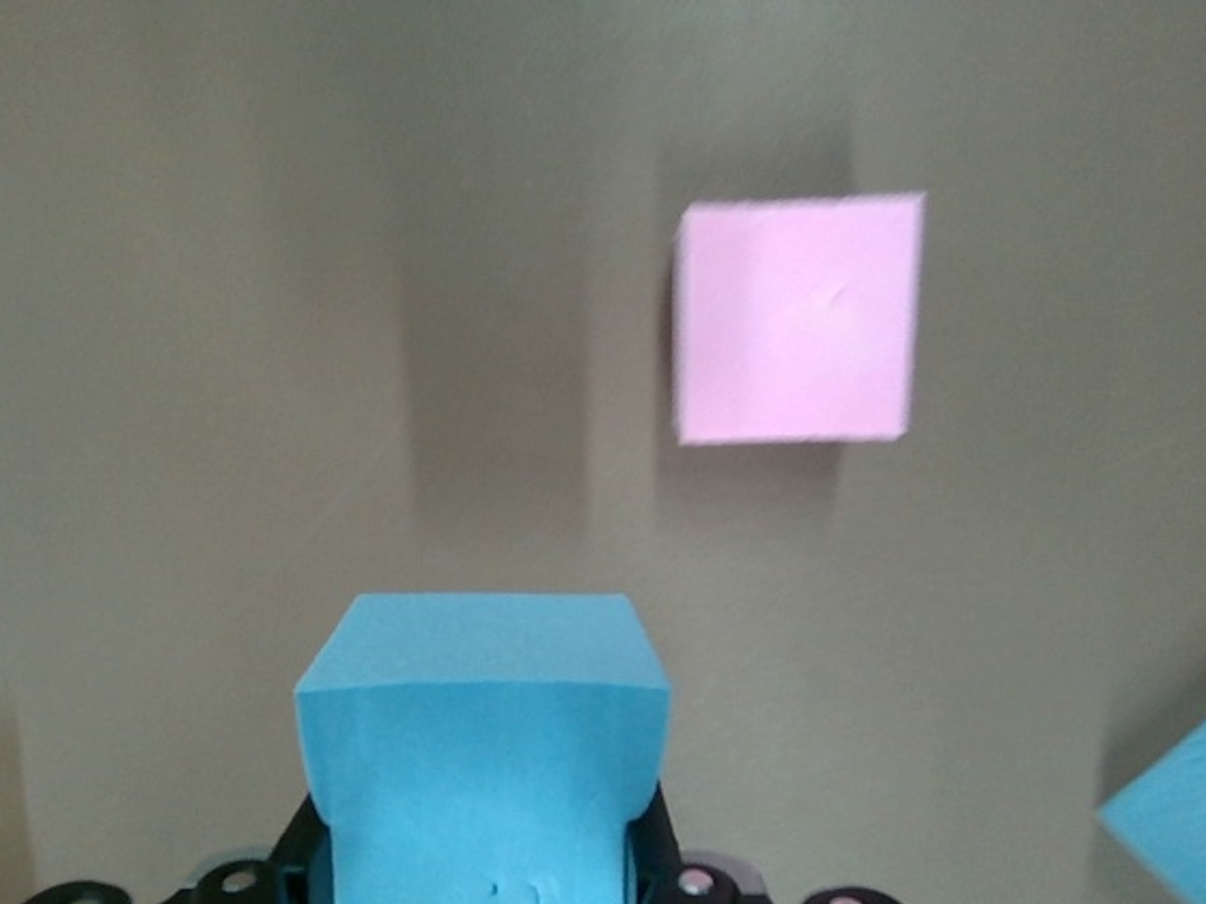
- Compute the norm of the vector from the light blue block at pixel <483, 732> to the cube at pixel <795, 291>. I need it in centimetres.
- About 15.2 cm
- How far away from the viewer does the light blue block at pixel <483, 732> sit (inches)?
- About 5.1 in
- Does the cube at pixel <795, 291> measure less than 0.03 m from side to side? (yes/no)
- No
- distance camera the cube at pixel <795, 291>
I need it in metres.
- About 0.221 m
